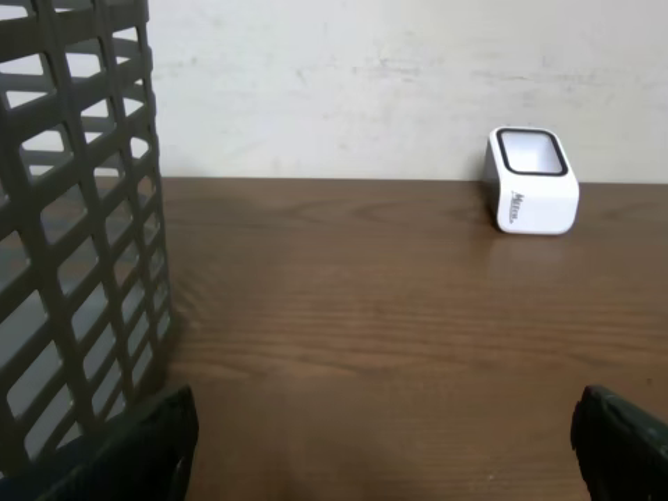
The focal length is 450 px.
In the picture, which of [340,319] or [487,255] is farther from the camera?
[487,255]

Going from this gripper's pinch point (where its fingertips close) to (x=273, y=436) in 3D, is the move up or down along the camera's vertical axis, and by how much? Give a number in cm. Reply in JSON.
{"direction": "down", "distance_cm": 7.9}

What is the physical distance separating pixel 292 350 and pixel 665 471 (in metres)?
0.293

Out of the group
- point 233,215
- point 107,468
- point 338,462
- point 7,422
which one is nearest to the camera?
point 107,468

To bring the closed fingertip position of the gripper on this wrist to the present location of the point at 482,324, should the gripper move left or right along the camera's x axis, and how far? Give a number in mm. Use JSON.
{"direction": "right", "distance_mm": 113}

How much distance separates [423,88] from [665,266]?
34.0 centimetres

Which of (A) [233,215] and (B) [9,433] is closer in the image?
(B) [9,433]

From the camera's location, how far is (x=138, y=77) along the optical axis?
8.81 inches

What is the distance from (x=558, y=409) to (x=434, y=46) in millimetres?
425

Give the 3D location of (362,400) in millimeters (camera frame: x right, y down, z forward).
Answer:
(20, 100, 300)

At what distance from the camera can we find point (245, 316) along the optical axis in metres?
0.372

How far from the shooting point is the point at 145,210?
248 millimetres

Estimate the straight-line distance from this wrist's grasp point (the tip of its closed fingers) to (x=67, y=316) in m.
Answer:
0.136

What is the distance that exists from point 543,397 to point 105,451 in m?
0.297

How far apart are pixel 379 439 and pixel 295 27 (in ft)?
1.478

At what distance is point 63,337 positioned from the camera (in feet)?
0.575

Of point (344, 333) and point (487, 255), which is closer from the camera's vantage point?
point (344, 333)

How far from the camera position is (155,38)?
52.9 centimetres

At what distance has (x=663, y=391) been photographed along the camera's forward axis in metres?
0.300

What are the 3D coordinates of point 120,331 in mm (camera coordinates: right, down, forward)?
(-100, 39, 225)

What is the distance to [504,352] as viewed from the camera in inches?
13.20

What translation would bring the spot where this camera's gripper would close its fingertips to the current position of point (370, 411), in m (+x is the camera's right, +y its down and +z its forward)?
(0.015, 0.071, 0.197)

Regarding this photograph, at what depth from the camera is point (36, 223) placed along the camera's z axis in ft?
0.514

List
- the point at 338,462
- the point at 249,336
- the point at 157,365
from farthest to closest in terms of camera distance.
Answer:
the point at 249,336
the point at 157,365
the point at 338,462

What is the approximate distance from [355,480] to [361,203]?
34.9 cm

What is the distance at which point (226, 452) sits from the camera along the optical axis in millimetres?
270

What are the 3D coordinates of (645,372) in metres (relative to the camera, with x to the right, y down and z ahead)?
(0.234, 0.092, 0.315)
